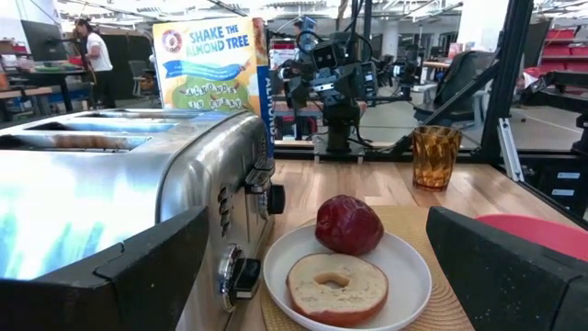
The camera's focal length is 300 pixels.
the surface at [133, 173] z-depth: 19.5 centimetres.
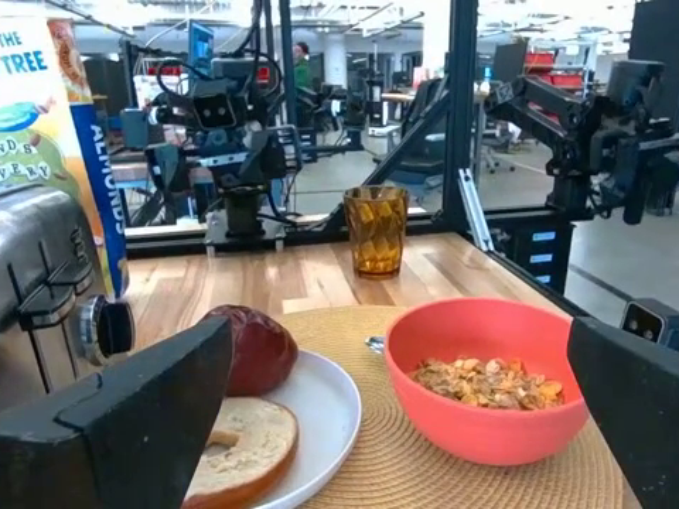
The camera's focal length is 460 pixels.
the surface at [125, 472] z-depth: 6.9 centimetres.
